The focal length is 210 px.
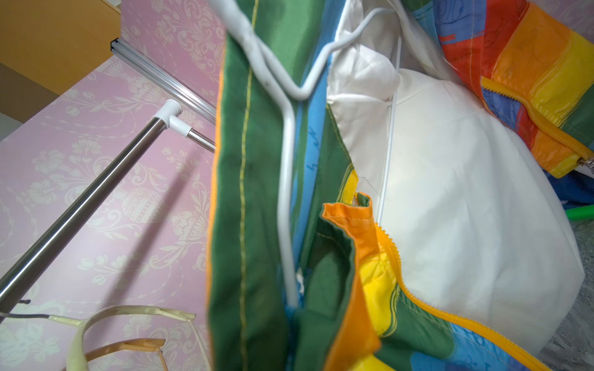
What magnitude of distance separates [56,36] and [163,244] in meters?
1.510

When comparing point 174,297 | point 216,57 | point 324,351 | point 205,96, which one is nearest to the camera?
point 324,351

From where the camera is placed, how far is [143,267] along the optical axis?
47.4cm

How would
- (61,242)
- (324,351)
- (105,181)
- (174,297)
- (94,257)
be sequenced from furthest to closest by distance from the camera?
(174,297)
(94,257)
(105,181)
(61,242)
(324,351)

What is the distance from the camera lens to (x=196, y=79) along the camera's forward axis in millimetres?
620

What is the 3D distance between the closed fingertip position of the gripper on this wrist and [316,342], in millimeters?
30

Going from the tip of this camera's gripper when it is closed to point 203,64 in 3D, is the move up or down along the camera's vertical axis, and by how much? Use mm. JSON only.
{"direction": "up", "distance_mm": 356}

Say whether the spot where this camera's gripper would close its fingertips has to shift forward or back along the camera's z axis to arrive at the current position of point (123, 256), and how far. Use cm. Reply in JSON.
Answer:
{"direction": "forward", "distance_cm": 36.6}

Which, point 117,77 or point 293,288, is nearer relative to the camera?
point 293,288

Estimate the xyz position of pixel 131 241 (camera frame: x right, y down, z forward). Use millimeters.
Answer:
(-373, 127, 476)

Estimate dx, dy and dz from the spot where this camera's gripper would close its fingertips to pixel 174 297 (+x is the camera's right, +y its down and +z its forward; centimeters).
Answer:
(-28.5, 20.4, 39.7)

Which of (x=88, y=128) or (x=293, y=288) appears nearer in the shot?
(x=293, y=288)

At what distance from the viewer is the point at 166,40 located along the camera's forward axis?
0.548 meters

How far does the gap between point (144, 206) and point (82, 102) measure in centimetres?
27.7

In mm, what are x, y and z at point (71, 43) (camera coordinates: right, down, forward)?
(-1288, -747, 1196)

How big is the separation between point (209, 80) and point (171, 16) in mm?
153

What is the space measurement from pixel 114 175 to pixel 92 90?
0.416 m

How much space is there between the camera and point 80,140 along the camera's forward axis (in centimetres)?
47.7

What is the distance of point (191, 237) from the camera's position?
55.4cm

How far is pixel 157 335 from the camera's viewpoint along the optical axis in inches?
17.85

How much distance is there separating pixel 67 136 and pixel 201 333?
0.522 meters

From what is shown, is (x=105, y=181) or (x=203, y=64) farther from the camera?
(x=203, y=64)

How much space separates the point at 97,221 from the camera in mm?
452

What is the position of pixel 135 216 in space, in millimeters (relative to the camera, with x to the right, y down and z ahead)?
(-379, 77, 495)

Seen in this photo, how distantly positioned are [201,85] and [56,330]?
60.4 cm

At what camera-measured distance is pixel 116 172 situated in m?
0.284

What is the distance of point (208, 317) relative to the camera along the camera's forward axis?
62mm
